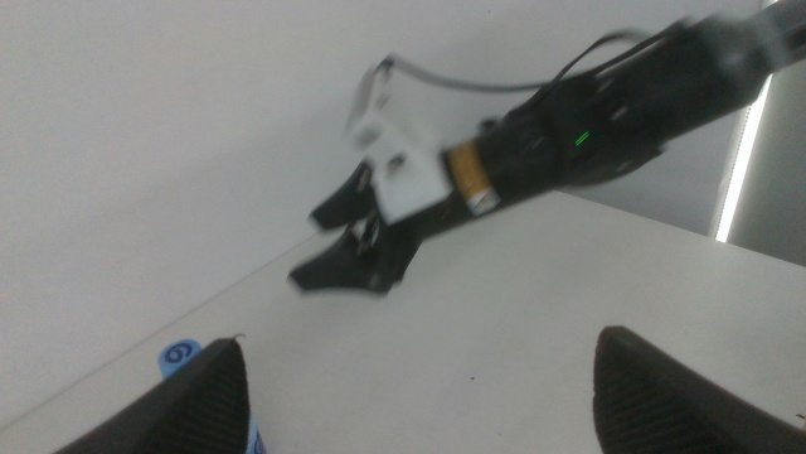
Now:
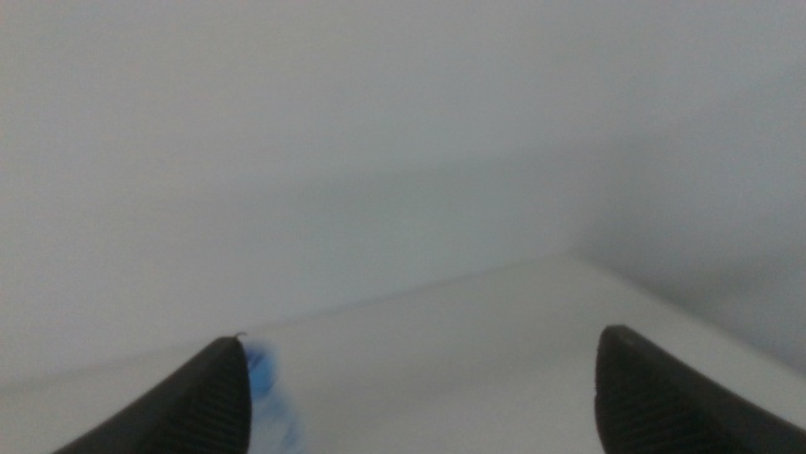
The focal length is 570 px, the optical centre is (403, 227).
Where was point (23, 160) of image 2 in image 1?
out of view
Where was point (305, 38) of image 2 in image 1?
[143, 54]
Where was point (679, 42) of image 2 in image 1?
out of view
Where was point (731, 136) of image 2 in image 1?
[546, 17]
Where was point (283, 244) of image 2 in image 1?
[191, 231]
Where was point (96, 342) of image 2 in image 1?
[60, 364]
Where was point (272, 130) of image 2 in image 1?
[144, 141]
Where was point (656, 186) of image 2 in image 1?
[502, 72]
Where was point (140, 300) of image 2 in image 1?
[84, 319]
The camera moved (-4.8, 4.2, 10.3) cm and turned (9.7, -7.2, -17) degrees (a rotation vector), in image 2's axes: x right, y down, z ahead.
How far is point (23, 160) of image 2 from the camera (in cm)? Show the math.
In image 1: out of view, so can't triangulate
Depth ≈ 45.0 cm
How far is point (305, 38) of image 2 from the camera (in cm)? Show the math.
In image 1: (143, 54)
Lens distortion: small
Corrected for the turn = (143, 54) rotated by (-9.7, 7.2, 17) degrees = (276, 107)
Parallax in y = 107 - 38 = 69 px
Pixels from centre = 107 - 227 = -120 px
Depth = (focal length · move down - pixels from centre · move ahead) / parallax = (570 · 4.2 - (-120) · 10.3) / 69 = (2394 - (-1236)) / 69 = 3630 / 69 = 52.6 cm
